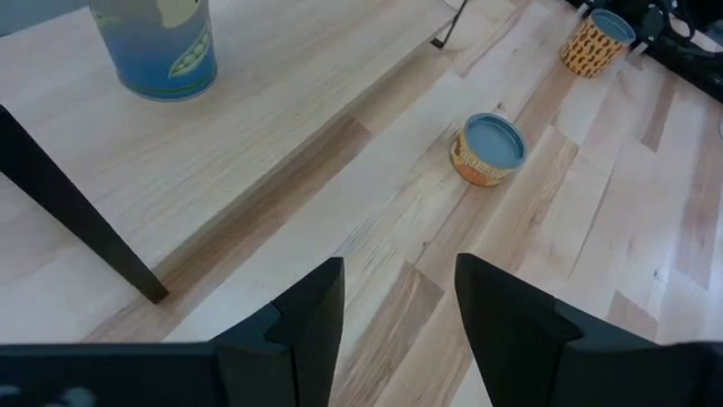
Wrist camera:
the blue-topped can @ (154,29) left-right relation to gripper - left
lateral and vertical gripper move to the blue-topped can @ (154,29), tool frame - left: 5.2 in and up: 3.2 in
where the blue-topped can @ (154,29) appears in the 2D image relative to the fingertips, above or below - above
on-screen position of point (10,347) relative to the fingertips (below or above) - below
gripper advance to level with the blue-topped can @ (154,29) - 5.3 in
